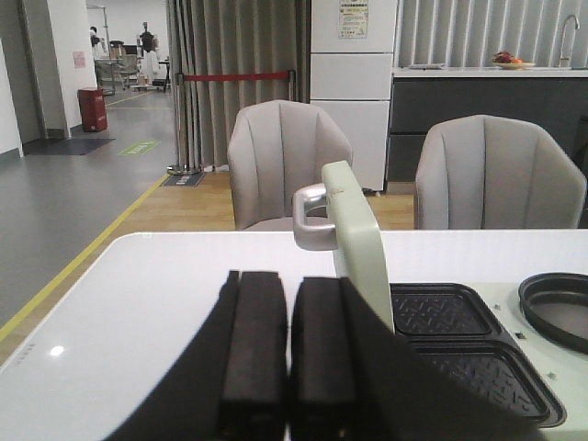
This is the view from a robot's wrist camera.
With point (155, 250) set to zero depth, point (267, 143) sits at 35 inches.
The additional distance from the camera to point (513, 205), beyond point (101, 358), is 32 inches.
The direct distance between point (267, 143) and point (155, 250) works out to 38 inches.
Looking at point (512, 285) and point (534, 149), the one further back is point (534, 149).
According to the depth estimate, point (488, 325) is 21 inches from the camera.
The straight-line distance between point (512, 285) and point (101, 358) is 22 inches.
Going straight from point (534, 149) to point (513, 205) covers 7 inches.
